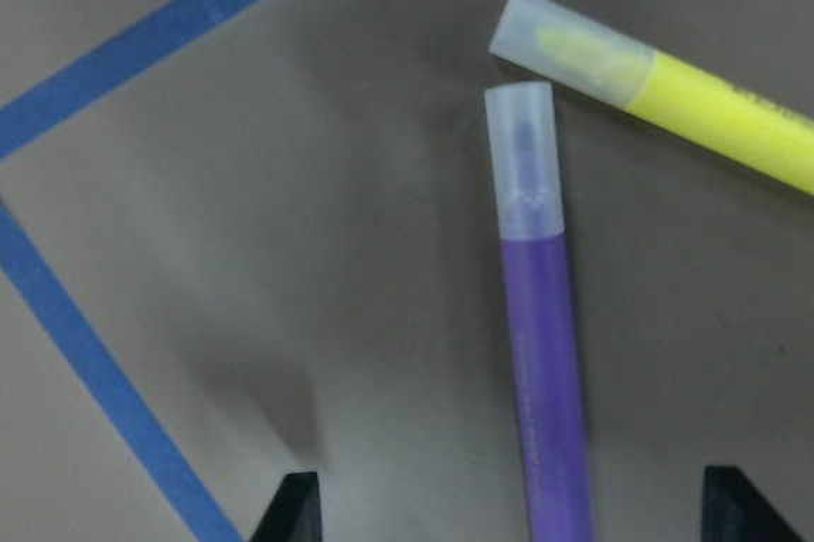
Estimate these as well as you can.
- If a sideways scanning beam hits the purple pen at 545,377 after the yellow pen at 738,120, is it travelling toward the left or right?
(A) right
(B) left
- B
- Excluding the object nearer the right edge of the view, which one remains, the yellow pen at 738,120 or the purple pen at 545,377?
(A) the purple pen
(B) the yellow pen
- A
